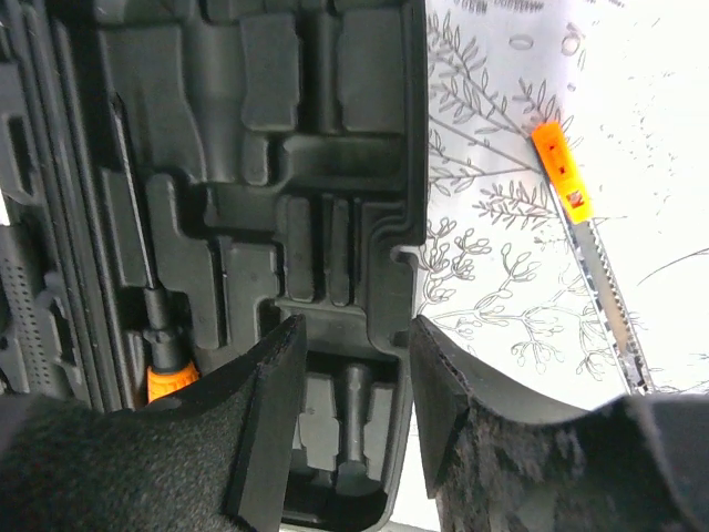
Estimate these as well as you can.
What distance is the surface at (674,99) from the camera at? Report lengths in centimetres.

14.7 cm

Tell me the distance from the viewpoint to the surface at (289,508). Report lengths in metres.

0.215 m

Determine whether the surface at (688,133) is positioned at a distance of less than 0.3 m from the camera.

yep

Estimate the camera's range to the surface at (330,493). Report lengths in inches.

8.4 in

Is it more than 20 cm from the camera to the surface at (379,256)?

nope

